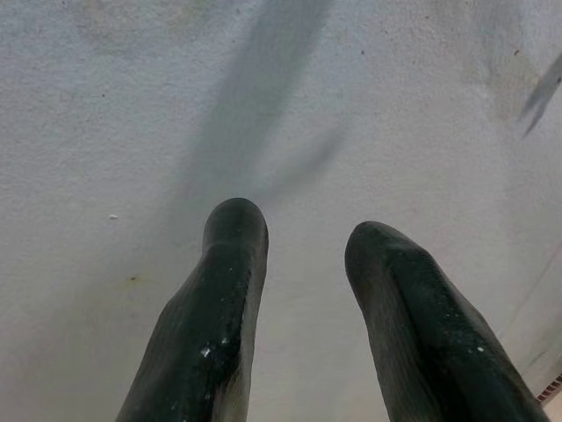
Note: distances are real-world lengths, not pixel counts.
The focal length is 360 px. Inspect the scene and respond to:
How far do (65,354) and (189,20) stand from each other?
0.269m

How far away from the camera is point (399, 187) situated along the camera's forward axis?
1.015ft

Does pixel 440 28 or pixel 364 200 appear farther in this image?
pixel 364 200

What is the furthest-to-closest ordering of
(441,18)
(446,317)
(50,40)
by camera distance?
(441,18)
(50,40)
(446,317)

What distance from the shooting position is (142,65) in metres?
0.191

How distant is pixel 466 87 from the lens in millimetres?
275

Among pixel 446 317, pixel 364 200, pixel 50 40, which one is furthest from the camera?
pixel 364 200

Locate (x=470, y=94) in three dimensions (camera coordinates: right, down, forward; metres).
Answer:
(0.149, -0.094, 0.280)

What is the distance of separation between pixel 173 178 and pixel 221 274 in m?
0.182

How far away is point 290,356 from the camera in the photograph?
0.396 metres

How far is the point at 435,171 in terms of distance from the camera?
12.36 inches

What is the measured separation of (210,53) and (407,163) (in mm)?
182

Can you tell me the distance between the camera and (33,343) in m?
0.270

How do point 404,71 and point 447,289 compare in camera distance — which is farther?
point 404,71

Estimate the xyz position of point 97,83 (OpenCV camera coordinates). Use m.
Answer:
(-0.098, -0.069, 0.188)

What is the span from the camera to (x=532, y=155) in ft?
1.149

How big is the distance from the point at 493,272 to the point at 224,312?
19.17 inches

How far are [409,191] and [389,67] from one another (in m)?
0.116

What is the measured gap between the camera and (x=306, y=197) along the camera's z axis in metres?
0.280

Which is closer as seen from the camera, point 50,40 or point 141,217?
point 50,40

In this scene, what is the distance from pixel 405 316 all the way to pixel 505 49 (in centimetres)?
29.0

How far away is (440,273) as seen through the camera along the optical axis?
0.071m

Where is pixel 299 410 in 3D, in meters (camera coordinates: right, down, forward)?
(0.023, 0.265, 0.479)
